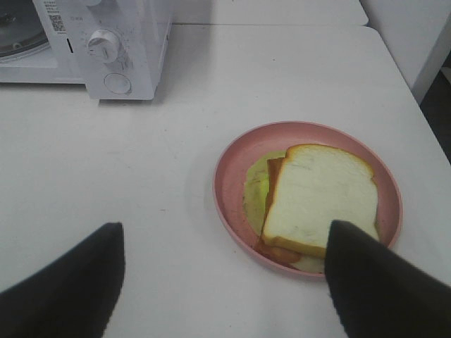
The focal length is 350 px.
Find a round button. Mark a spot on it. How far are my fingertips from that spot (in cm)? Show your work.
Where the fingertips would meet: at (226, 247), depth ~ 12.0 cm
Round button: at (118, 84), depth ~ 49.2 cm
Ahead = object depth - fingertip depth = 49.2 - 12.0 = 37.2 cm
Right of the fingertips ~ -15.0 cm
Down from the fingertips ~ -13.1 cm
Total distance = sqrt(ahead**2 + right**2 + down**2) = sqrt(37.2**2 + (-15.0)**2 + (-13.1)**2) = 42.2 cm
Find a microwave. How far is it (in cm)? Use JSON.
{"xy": [106, 45], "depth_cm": 42.8}
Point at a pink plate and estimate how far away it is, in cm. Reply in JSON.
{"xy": [279, 135], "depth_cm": 46.6}
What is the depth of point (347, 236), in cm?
10.4
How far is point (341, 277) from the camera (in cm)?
10.9
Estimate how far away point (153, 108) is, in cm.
52.6
